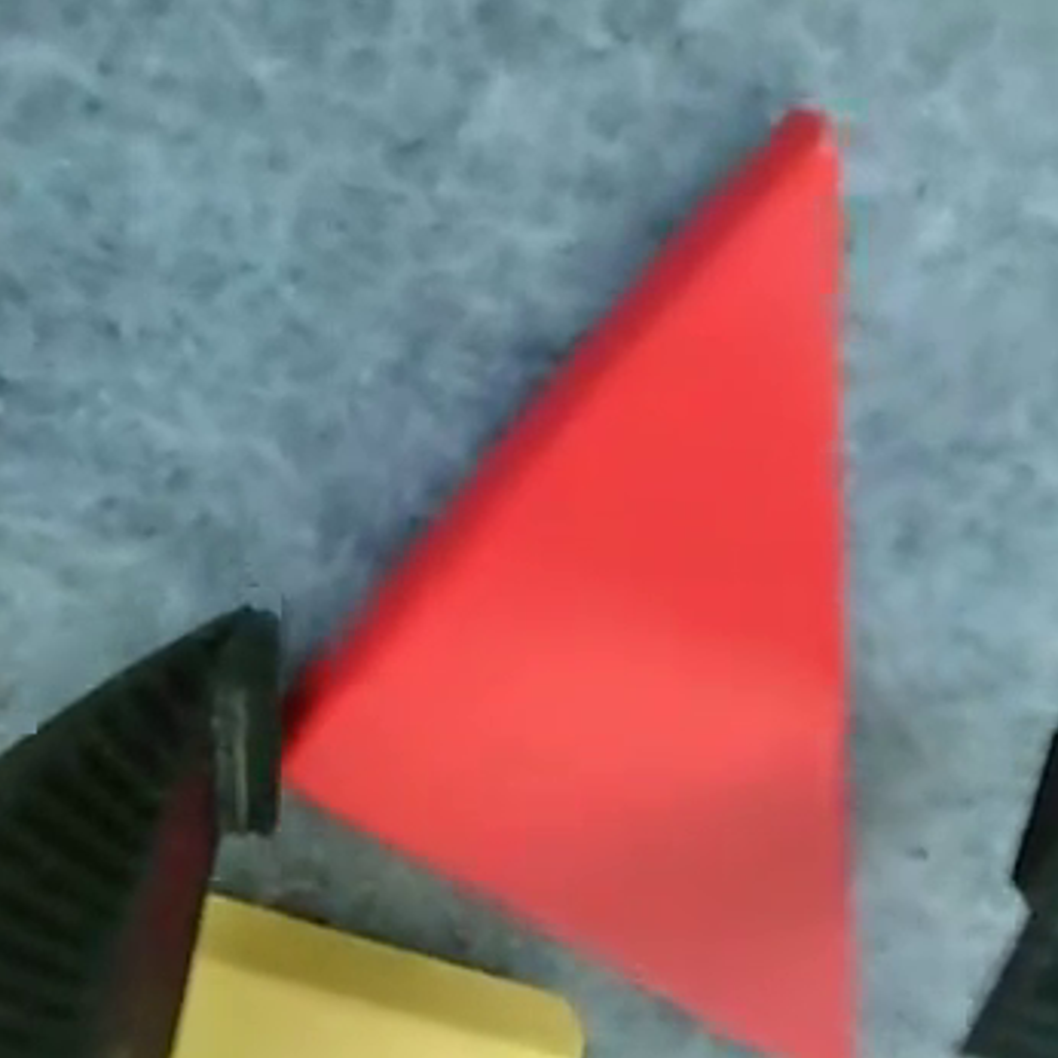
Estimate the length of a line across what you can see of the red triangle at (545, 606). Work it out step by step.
Real size ≈ 3.8 cm
Endpoints: (361, 610), (841, 600)
Size in the image = √((841 - 361)² + (610 - 600)²) = 480 px
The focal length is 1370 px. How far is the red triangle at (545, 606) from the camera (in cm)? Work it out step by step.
Distance = focal length · real size / size in the image = 1370 · 3.8 / 480 = 10.8 cm
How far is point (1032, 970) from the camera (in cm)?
8.2
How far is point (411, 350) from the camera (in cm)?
11.1
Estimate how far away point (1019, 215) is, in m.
0.105
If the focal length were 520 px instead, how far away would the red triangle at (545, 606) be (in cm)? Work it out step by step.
Distance = focal length · real size / size in the image = 520 · 3.8 / 480 = 4.1 cm
